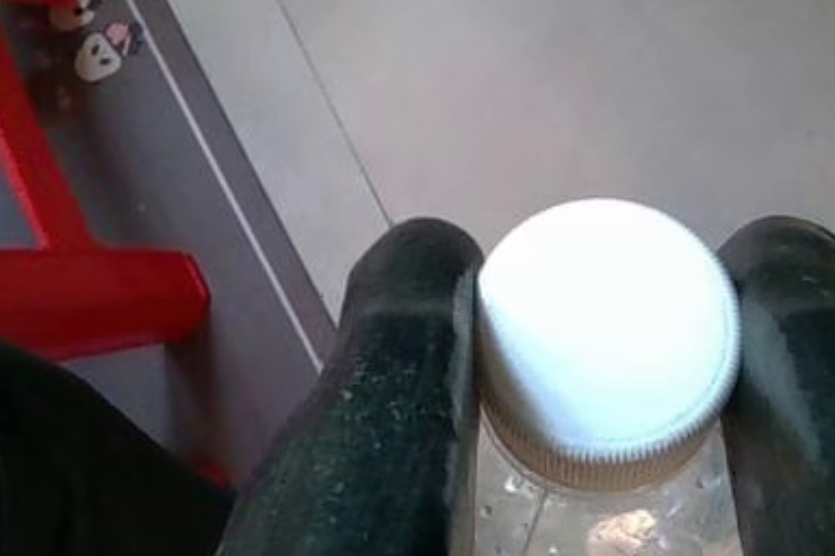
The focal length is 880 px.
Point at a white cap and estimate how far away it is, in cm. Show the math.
Position in the image: (608, 335)
Edges: (608, 200), (608, 489)
Size in the image = 489 - 200 = 289 px
Actual size: about 2.9 cm
Distance = focal length * actual size / size in the image = 880 * 2.9 / 289 = 8.8 cm
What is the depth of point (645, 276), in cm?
8.6
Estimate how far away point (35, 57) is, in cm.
77.4
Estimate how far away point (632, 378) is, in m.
0.081
